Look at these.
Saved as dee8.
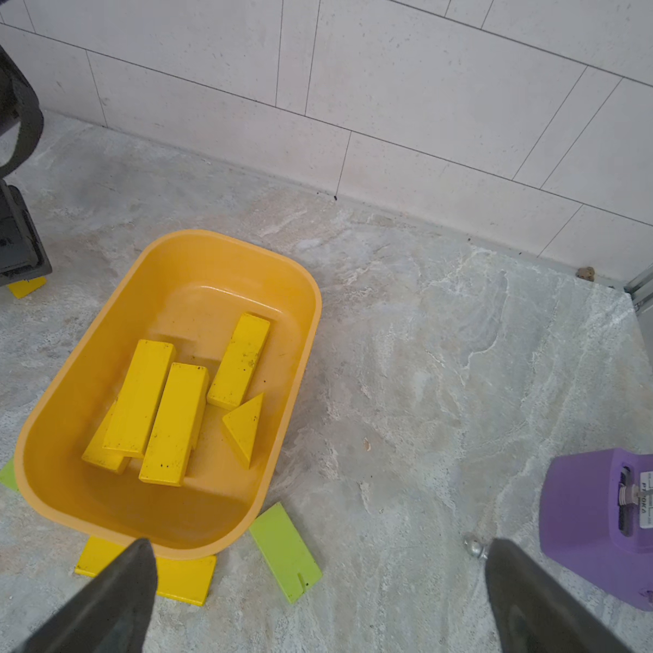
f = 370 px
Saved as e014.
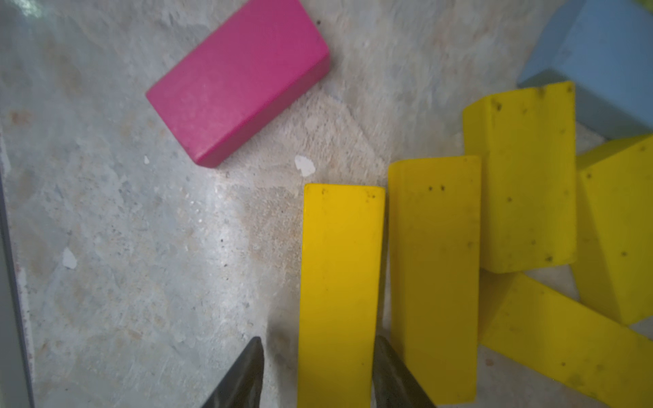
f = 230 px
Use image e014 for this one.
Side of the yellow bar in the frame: right.
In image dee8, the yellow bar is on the left.
